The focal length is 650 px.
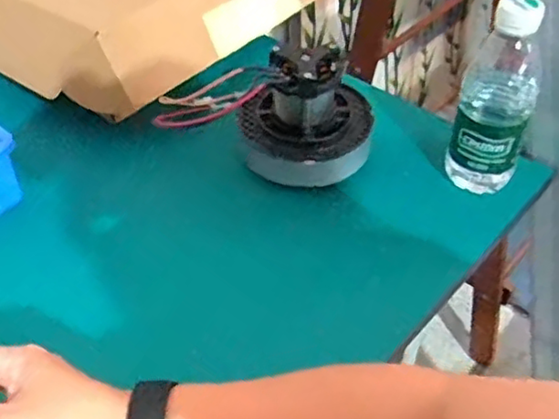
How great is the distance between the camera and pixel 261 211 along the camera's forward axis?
23.12 inches

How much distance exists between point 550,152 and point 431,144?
0.369ft

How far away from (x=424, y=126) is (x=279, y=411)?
0.414 metres

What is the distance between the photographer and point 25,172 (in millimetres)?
596

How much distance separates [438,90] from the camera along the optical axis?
1878mm

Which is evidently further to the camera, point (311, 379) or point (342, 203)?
point (342, 203)

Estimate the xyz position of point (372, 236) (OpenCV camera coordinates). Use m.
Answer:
(0.081, 0.023, 0.577)

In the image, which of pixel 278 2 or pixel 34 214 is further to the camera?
pixel 278 2

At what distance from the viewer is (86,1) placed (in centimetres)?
87.0

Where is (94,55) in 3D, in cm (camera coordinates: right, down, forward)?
(-17.8, -14.8, 60.3)

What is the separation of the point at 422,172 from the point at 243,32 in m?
0.254

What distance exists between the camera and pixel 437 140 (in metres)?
0.686

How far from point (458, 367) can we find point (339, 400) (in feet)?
3.611

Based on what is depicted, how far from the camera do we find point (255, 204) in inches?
23.13

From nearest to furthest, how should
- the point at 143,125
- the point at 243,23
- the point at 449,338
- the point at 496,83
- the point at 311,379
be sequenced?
the point at 311,379, the point at 496,83, the point at 143,125, the point at 243,23, the point at 449,338

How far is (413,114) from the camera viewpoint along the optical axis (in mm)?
693

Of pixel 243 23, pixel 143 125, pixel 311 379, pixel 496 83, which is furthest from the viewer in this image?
pixel 243 23

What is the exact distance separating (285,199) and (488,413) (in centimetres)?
28.6

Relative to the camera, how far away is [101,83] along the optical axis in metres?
0.613

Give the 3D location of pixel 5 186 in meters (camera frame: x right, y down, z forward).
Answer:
(-0.244, -0.020, 0.563)

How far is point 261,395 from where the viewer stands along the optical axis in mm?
365

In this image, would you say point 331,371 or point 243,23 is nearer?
point 331,371

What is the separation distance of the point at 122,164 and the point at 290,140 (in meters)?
0.161
